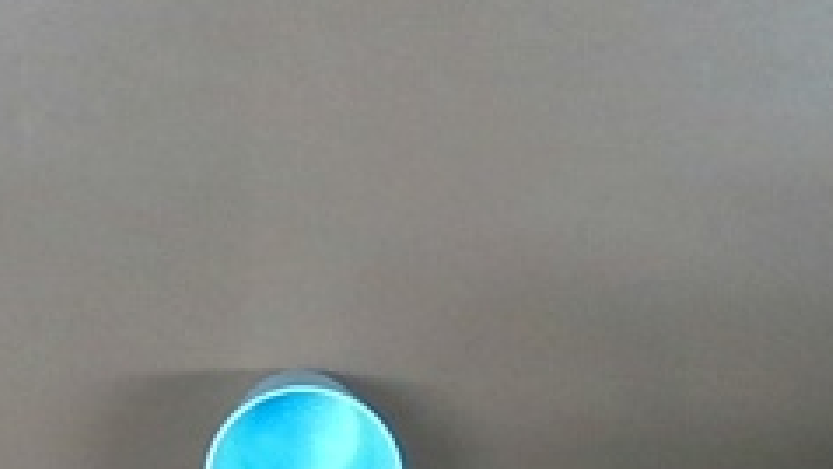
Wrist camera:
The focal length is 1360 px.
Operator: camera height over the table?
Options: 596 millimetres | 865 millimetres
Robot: 596 millimetres
